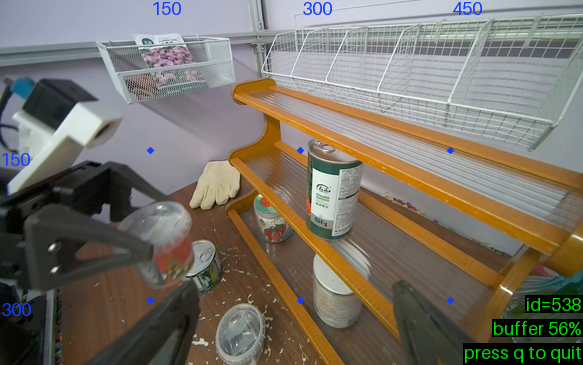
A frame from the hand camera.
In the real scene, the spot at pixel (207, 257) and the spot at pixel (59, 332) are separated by 27.8 centimeters, point to point.
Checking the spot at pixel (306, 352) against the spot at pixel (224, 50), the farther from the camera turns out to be the spot at pixel (224, 50).
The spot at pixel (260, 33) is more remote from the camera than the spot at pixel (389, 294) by 47.0 centimeters.
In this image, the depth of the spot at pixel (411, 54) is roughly 43.3 centimeters.
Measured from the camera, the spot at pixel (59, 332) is 36.6 centimeters away.
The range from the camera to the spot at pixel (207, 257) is 39.7 centimeters.
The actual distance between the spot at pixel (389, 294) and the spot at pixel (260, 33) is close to 78.7 centimeters.
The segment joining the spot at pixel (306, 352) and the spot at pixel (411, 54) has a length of 56.2 centimeters.
